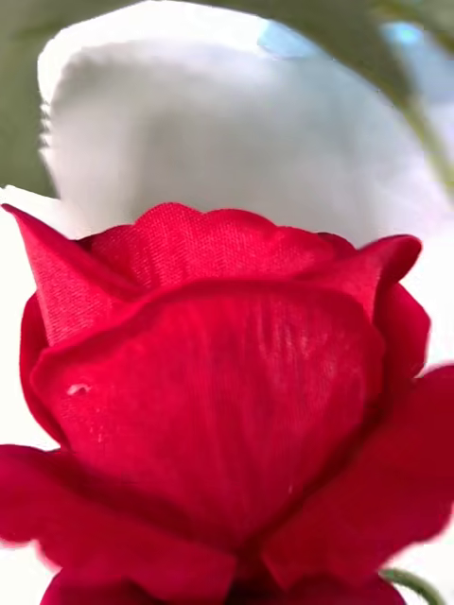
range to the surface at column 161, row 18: 4.3 in
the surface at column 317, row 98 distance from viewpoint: 4.4 in
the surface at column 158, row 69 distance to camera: 4.3 in
